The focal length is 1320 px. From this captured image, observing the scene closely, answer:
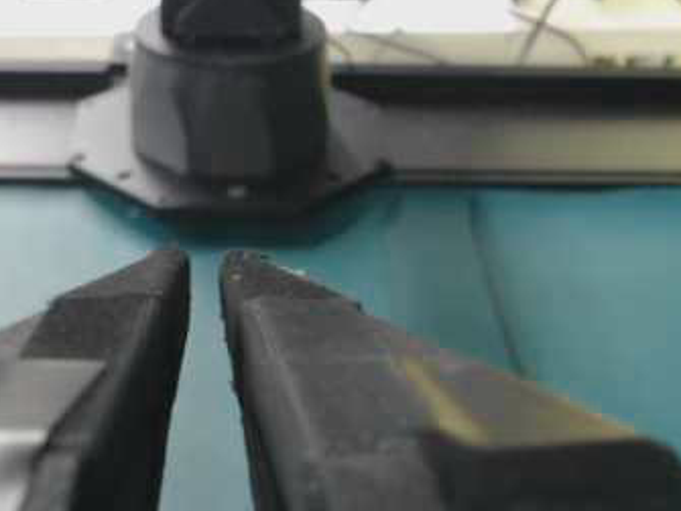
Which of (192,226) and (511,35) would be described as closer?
(192,226)

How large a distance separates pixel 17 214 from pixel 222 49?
0.152 m

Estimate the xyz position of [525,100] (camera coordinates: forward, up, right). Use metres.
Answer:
(0.847, 0.098, 0.117)

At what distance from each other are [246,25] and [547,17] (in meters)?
0.483

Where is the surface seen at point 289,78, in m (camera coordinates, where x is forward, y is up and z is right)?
(0.658, 0.088, -0.025)

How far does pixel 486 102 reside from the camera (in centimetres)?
84.3

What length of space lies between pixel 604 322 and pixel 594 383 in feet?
0.166

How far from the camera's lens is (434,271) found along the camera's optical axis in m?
0.668

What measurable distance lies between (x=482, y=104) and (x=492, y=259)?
0.606ft

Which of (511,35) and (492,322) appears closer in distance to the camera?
(492,322)

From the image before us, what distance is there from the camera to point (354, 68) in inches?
33.27

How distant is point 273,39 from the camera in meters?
0.642

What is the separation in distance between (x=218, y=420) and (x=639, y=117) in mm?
392

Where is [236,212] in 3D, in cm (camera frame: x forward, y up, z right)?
(68.0, 2.2, -5.3)

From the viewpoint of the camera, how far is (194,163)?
0.678 metres

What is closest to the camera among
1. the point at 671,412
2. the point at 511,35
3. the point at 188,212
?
the point at 671,412

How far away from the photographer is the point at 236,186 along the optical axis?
2.267ft

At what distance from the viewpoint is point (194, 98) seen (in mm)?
656

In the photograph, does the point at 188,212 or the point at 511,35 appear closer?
the point at 188,212

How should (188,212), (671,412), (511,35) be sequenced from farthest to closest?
(511,35), (188,212), (671,412)

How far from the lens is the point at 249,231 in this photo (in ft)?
2.268

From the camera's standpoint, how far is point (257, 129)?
666 millimetres

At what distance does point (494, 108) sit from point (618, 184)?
11.3 centimetres
